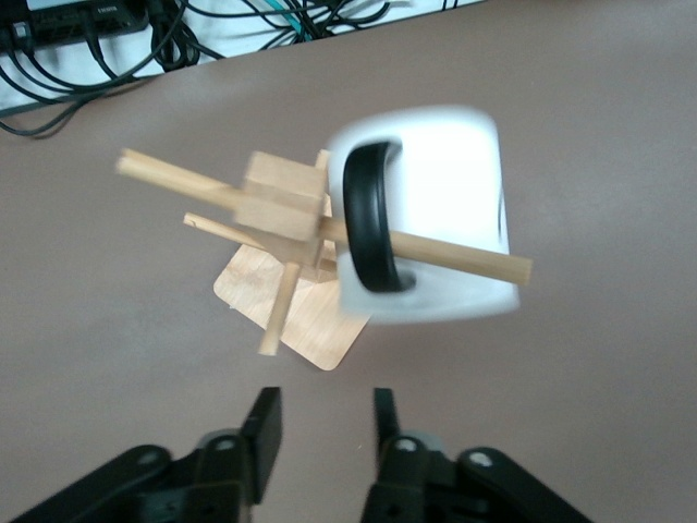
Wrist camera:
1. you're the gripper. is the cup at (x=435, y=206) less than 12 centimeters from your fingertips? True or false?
true
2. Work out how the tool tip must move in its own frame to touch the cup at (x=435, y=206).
right 4.4 centimeters, up 8.5 centimeters, forward 1.4 centimeters
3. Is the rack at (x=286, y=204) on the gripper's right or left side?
left
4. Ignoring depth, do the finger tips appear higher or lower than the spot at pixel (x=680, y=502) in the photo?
higher
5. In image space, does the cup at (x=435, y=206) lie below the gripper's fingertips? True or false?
false
